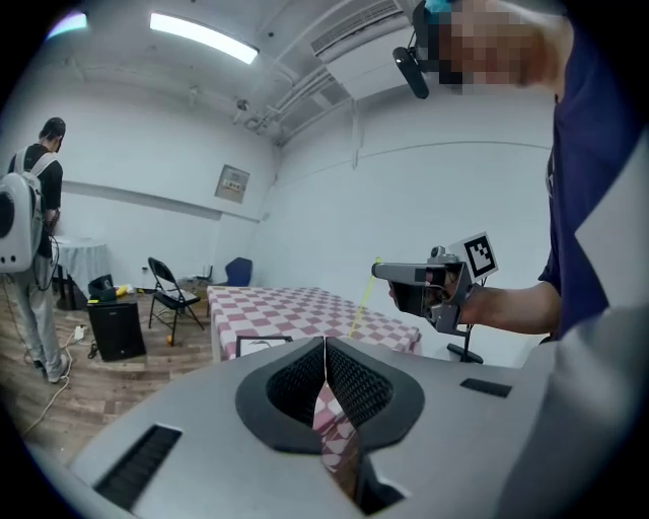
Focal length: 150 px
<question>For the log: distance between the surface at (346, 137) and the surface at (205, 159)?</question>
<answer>~2.11 m</answer>
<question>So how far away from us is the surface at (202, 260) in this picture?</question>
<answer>~2.13 m</answer>
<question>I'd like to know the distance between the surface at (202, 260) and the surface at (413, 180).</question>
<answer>~2.97 m</answer>
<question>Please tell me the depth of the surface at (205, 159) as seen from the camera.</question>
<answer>~1.75 m</answer>
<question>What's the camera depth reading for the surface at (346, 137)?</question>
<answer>~1.50 m</answer>
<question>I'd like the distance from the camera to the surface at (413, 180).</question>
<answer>~1.00 m</answer>
